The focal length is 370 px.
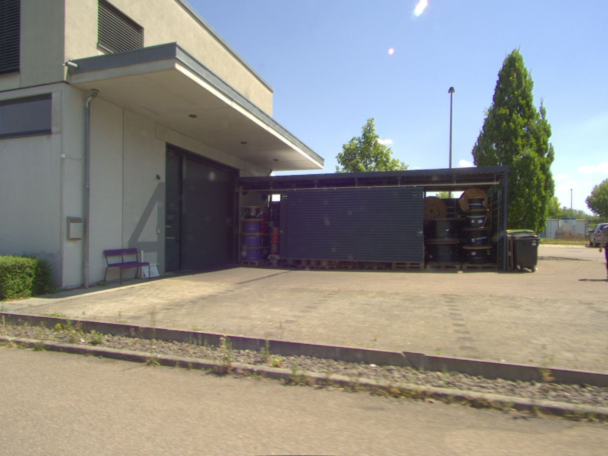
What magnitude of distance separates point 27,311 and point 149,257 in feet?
16.3

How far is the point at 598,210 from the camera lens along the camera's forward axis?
237ft

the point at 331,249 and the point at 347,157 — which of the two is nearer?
the point at 331,249

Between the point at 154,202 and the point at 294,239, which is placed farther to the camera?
the point at 294,239

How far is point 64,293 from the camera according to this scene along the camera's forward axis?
26.8 feet

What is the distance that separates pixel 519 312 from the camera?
6.73 metres

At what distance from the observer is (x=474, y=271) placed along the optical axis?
13472mm

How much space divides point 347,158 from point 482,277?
13.1 metres

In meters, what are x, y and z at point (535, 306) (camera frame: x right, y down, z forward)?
(4.42, 1.44, 7.20)

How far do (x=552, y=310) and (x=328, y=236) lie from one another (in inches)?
351

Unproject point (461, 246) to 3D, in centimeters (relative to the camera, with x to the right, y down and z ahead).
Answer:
(626, 72, 1505)

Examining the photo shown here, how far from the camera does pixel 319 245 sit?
1503 centimetres

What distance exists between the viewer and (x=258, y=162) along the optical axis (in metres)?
17.9

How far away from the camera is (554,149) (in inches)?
670

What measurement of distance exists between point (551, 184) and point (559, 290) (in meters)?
9.88

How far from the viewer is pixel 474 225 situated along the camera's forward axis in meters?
13.8

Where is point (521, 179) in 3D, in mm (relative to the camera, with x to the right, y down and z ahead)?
(9905, -2138, 17324)

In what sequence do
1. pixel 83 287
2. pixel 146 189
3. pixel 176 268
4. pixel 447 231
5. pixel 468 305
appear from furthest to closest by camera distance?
pixel 447 231 > pixel 176 268 > pixel 146 189 > pixel 83 287 > pixel 468 305

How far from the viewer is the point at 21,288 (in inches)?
302

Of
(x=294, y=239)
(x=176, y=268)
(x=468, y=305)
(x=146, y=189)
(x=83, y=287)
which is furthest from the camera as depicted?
(x=294, y=239)

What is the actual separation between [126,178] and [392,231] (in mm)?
9287

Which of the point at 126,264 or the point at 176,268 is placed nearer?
the point at 126,264

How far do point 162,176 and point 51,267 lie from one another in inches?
170
